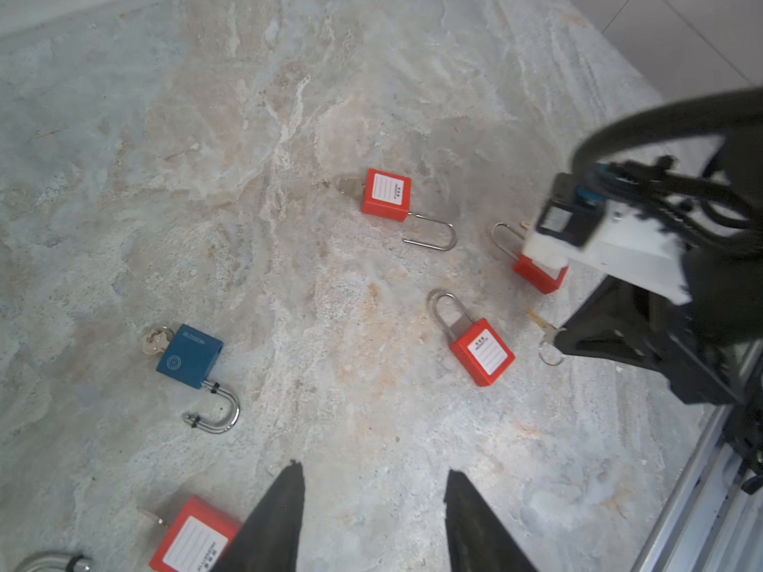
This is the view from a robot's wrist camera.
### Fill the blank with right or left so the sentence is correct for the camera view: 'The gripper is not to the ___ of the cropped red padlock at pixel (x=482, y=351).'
right

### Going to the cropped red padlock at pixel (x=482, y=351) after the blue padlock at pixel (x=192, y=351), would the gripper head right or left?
right

